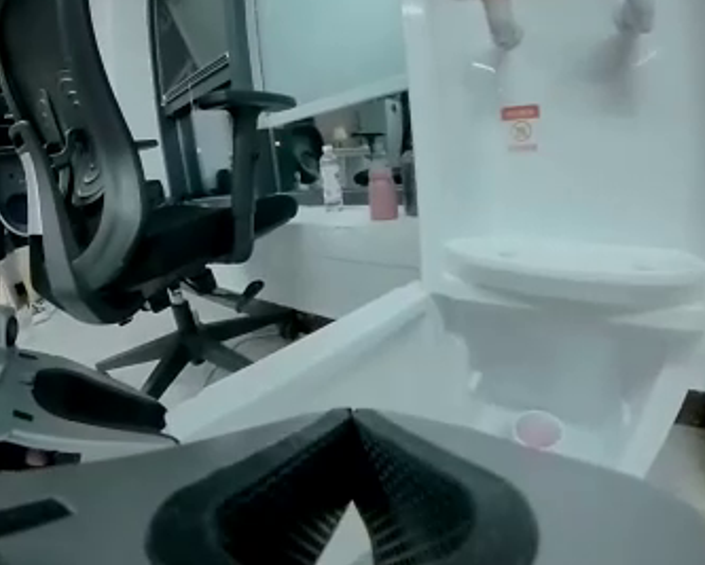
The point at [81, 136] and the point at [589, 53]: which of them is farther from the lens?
the point at [81, 136]
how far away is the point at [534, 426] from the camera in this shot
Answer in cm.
41.2 centimeters
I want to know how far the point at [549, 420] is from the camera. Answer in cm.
40.4 centimeters
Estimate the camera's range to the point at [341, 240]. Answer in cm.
80.6 centimeters
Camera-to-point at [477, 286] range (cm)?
29.7 centimeters
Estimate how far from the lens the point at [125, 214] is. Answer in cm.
42.7 centimeters
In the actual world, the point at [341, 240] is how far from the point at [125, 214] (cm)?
49.9 centimeters
